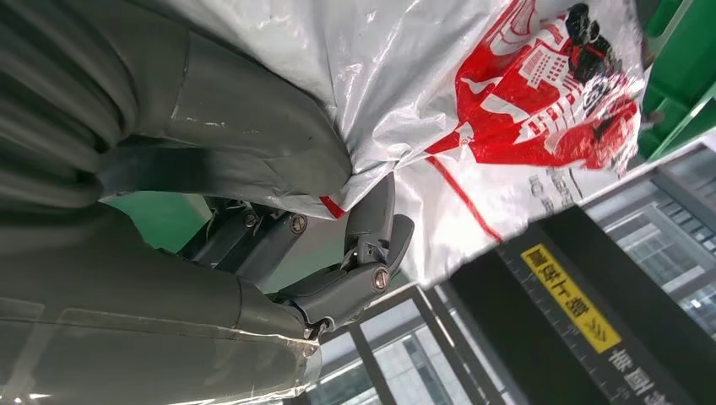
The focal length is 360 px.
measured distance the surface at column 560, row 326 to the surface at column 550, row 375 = 1.4in
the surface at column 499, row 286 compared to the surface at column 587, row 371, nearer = The surface at column 587, row 371
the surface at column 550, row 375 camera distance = 9.7in
